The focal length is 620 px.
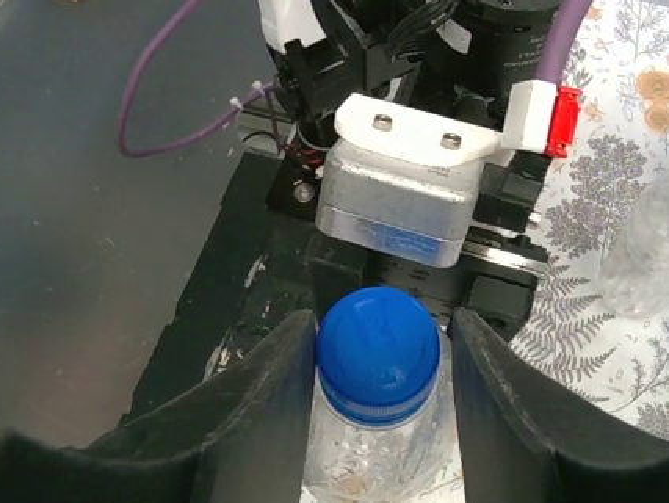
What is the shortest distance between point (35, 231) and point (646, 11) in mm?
677

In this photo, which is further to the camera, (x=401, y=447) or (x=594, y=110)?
(x=594, y=110)

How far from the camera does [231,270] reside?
1.881 feet

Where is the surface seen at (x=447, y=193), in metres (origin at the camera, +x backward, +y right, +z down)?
(-0.157, 0.029, -0.015)

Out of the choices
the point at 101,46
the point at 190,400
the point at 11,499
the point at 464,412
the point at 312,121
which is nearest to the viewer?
the point at 11,499

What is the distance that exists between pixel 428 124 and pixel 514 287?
2.68 inches

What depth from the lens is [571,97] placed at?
15.3 centimetres

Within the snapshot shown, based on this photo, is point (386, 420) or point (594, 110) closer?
point (386, 420)

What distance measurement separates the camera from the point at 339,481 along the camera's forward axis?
180mm

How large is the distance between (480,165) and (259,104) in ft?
1.682

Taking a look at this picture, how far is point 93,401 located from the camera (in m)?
0.536

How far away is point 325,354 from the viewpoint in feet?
0.473

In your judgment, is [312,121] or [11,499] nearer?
[11,499]

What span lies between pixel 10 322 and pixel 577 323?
1.648 ft

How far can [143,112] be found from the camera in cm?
66.5

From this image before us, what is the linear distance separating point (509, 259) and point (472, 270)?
0.045 feet

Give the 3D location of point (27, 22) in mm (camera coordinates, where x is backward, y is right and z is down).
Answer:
(-746, -357, -268)

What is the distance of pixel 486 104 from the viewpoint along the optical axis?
0.242m

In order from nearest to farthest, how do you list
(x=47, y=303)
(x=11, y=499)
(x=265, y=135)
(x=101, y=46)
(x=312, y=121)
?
(x=11, y=499), (x=312, y=121), (x=47, y=303), (x=265, y=135), (x=101, y=46)

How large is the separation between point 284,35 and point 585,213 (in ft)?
1.017

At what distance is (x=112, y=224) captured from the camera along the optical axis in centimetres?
61.0

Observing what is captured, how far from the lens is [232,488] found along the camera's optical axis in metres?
0.068

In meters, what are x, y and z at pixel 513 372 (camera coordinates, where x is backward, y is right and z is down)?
(-0.101, 0.030, 0.020)
